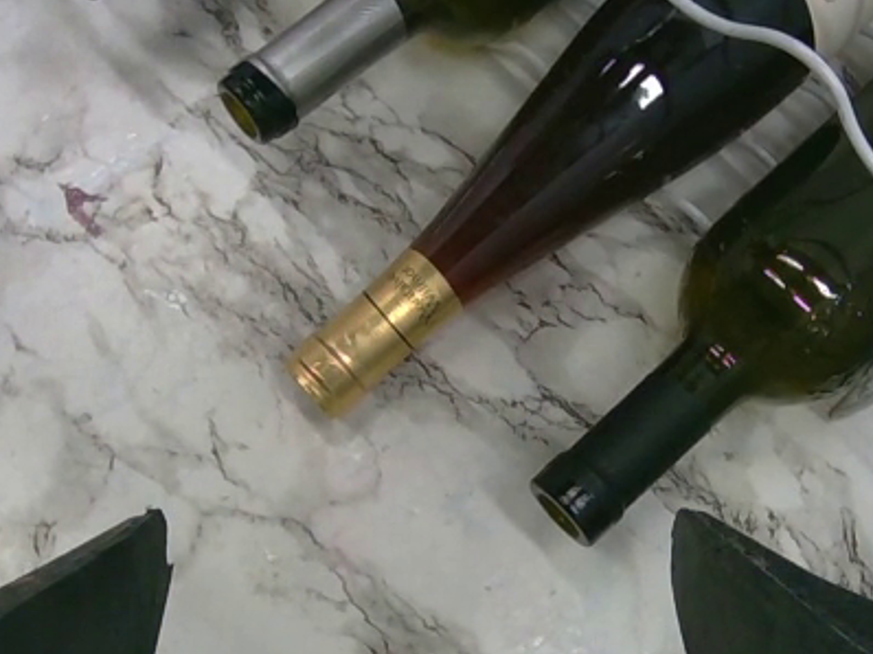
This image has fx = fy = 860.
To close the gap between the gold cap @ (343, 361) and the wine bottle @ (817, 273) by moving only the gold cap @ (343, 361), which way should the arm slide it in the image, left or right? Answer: Right
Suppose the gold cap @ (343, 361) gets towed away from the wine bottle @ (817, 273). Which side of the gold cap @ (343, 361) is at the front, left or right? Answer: Left
